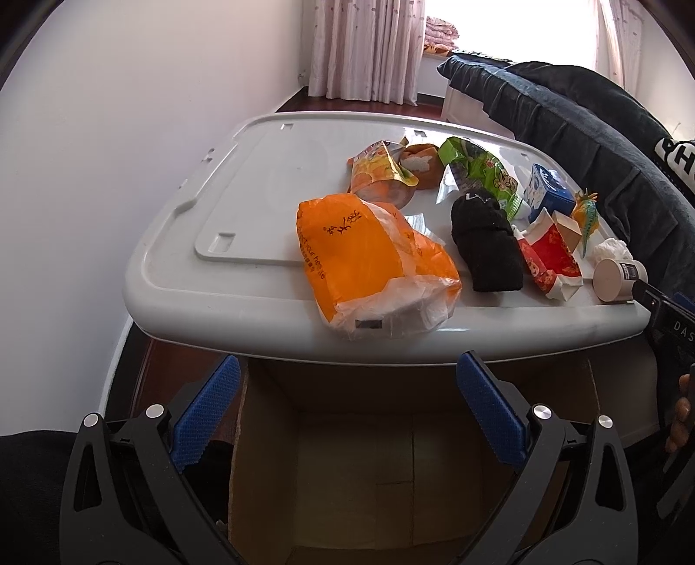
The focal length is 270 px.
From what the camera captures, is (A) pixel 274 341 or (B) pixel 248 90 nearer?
(A) pixel 274 341

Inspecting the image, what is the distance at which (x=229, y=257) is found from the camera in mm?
201

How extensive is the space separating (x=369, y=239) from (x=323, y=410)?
0.369 m

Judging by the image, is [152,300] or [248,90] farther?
[248,90]

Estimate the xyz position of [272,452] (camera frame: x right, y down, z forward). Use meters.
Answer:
(-0.088, 0.193, 0.252)

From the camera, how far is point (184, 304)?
166mm

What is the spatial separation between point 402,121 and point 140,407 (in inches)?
31.56

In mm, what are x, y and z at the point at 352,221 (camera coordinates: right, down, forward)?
(2, -37, 157)

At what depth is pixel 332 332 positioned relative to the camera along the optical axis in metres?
0.165

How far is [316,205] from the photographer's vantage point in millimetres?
181

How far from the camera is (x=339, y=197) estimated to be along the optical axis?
17.8 centimetres

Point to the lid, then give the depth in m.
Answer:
(243, 278), 0.193 m

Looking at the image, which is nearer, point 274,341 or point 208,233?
point 274,341

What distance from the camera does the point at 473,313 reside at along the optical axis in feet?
0.571

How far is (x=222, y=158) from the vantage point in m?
0.307

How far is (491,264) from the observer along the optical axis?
0.172 meters

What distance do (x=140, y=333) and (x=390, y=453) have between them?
579 mm

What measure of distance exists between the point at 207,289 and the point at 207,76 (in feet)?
2.654
